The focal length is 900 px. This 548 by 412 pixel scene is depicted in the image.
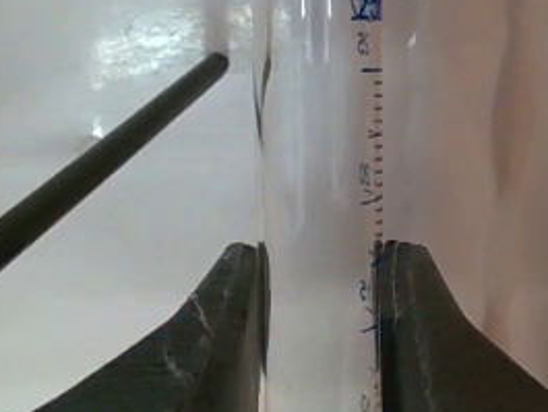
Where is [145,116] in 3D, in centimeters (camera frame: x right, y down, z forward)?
(-2.9, -2.1, 21.0)

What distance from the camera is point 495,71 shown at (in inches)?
7.59

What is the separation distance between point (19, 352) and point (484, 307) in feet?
0.436

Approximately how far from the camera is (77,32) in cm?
20.8

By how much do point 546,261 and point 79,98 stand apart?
4.67 inches

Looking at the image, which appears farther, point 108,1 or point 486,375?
point 108,1

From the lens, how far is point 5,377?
0.897 feet

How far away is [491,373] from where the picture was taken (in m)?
0.089

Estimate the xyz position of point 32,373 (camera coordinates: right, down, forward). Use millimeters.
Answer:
(-69, 48, 271)

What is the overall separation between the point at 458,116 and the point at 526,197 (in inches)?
1.05

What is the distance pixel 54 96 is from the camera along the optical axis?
0.218 m

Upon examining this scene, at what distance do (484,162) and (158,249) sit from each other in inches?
3.42

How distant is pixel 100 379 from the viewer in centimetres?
9.3

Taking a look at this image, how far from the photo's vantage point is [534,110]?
196 millimetres

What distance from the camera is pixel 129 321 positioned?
25.1 cm
